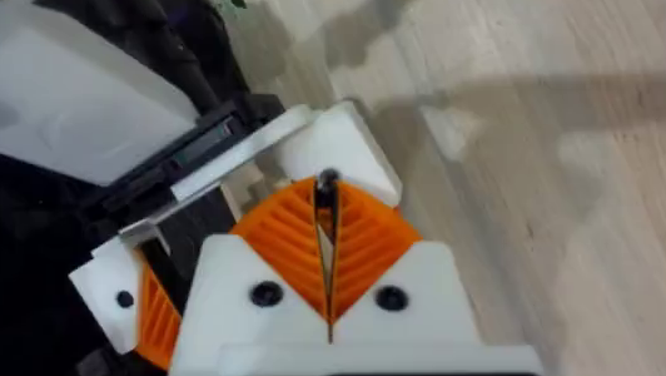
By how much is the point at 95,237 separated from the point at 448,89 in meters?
0.26

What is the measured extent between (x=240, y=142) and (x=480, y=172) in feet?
0.72

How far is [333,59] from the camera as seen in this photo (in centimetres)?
37.1

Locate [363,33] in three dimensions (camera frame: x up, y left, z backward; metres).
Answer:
(0.122, -0.024, -0.358)

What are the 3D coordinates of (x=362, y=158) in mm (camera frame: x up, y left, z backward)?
(13, -13, -201)

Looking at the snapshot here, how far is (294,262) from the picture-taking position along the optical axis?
144 millimetres

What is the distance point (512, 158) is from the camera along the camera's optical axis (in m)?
0.34

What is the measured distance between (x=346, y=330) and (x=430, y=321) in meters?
0.02

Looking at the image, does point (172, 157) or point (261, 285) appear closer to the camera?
point (261, 285)

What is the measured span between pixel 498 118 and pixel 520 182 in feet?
0.17

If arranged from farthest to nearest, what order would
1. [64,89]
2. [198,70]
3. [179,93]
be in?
[198,70]
[179,93]
[64,89]

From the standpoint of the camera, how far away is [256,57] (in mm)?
392

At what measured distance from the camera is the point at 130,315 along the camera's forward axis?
24.0 centimetres

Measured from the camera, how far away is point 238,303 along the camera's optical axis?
0.392 feet

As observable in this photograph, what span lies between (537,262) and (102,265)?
30.1 cm

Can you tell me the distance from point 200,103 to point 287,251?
4.31 inches

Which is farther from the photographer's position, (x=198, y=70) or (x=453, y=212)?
(x=453, y=212)

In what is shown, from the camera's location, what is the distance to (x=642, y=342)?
345 mm

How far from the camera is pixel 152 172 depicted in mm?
202

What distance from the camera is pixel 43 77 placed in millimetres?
151

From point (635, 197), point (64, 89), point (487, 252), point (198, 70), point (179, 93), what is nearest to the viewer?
point (64, 89)

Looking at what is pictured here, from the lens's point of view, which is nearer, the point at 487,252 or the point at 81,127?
the point at 81,127

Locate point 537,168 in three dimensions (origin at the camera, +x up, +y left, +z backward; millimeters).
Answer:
(14, -150, -341)
